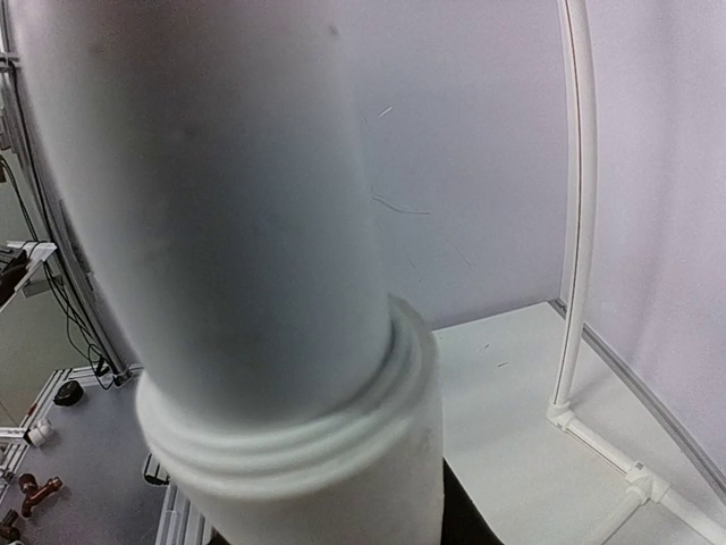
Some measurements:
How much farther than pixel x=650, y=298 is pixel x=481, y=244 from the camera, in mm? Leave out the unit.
236
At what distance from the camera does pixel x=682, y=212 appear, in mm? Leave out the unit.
438
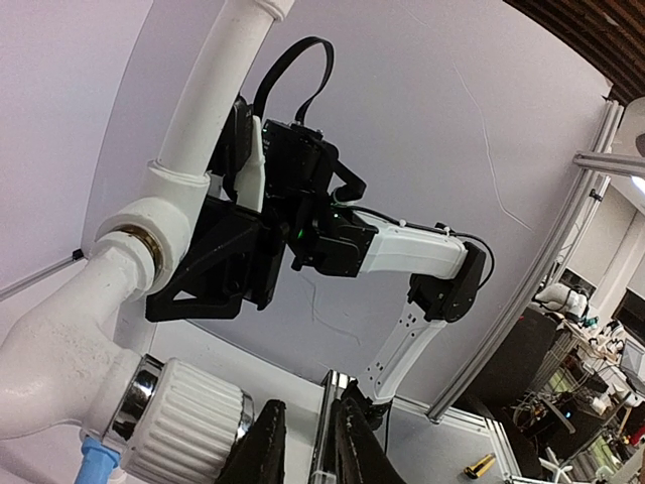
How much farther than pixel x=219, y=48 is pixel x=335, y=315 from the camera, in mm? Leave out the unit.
622
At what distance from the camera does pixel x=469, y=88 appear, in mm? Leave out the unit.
589
